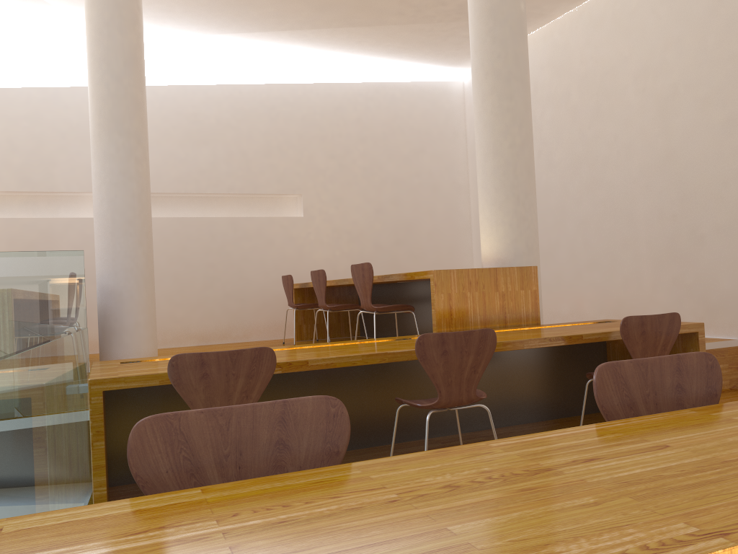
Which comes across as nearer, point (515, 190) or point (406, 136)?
point (515, 190)

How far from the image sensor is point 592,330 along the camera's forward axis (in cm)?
348

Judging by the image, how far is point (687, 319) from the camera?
5191 mm

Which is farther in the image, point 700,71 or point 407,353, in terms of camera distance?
point 700,71

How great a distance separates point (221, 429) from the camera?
1.12m

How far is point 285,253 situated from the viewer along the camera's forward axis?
725 centimetres

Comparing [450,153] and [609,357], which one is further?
[450,153]

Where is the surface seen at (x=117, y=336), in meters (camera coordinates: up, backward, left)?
(-0.45, -4.80, 1.89)

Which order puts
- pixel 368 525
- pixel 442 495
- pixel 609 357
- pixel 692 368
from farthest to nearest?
pixel 609 357 → pixel 692 368 → pixel 442 495 → pixel 368 525

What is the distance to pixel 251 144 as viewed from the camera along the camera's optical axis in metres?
7.15

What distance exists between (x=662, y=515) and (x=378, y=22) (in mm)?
6370

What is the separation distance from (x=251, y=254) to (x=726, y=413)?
244 inches

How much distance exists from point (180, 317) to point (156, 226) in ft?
3.23

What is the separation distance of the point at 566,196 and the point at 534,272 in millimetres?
2664

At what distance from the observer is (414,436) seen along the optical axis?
3.70 m

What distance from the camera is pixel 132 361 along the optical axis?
3.03 m

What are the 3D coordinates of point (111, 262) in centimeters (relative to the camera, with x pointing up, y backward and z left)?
(11, -481, 194)

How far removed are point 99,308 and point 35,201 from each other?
7.72 ft

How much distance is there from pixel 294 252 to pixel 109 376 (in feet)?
16.0

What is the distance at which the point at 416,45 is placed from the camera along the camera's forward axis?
7.17 metres

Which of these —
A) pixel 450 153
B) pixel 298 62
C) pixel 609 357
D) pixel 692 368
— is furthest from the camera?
pixel 450 153

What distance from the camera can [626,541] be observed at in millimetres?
688

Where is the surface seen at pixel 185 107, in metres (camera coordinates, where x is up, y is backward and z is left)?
(1.83, -6.89, 1.98)
